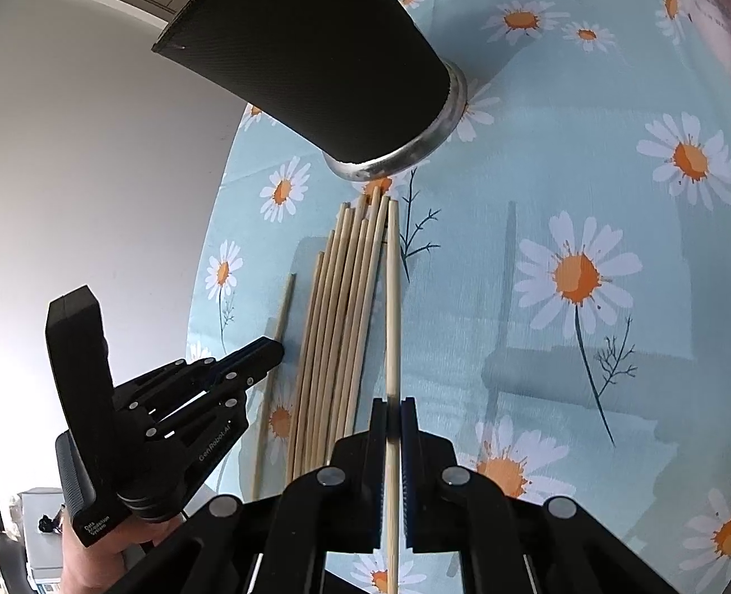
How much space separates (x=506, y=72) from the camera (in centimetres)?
17.9

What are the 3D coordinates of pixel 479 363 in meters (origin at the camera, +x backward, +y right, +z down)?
(-0.162, 0.056, 0.032)

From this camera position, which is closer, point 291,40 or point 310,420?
point 291,40

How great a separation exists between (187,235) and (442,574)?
1.505 m

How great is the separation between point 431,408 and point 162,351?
1.417m

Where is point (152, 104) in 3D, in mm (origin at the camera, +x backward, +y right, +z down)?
(-1086, -917, -837)

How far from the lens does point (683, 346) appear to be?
0.103 meters

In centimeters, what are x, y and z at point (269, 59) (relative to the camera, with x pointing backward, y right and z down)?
(-12.6, -4.6, -11.0)

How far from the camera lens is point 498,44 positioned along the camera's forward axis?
185 mm

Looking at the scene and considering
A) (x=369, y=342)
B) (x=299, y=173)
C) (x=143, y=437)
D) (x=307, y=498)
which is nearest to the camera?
(x=307, y=498)

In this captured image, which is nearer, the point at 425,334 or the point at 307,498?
the point at 307,498

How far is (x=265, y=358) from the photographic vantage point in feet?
0.746

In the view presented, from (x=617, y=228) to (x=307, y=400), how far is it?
0.211 metres

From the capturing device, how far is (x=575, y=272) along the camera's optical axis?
0.463 ft

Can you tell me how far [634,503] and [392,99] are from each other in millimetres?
241

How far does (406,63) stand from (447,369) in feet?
0.552

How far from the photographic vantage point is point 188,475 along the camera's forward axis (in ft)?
0.436

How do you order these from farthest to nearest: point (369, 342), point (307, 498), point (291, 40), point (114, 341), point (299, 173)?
1. point (114, 341)
2. point (299, 173)
3. point (369, 342)
4. point (291, 40)
5. point (307, 498)

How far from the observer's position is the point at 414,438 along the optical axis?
9.4 centimetres

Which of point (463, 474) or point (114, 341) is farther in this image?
point (114, 341)

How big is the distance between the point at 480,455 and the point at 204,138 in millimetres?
1644

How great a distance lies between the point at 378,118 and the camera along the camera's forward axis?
178 millimetres

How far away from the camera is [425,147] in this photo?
20.0 cm
